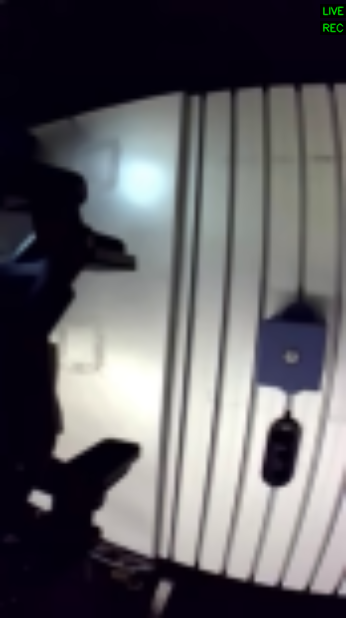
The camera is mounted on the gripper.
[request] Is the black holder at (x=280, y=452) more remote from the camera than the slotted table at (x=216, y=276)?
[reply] no
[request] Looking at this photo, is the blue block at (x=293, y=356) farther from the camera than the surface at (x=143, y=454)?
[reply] no
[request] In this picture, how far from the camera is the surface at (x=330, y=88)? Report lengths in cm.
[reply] approximately 41.2 cm
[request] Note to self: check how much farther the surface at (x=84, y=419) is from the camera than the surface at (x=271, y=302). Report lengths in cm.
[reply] approximately 11.4 cm
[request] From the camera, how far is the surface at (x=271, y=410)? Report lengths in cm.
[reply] approximately 44.5 cm
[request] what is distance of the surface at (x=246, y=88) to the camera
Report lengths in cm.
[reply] approximately 46.6 cm
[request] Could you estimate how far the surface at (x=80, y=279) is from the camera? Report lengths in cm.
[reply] approximately 56.6 cm
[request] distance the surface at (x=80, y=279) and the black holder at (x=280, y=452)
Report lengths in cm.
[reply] approximately 40.1 cm
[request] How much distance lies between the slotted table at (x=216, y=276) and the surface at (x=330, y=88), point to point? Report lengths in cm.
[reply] approximately 33.3 cm
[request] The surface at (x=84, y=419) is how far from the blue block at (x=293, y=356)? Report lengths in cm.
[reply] approximately 37.1 cm
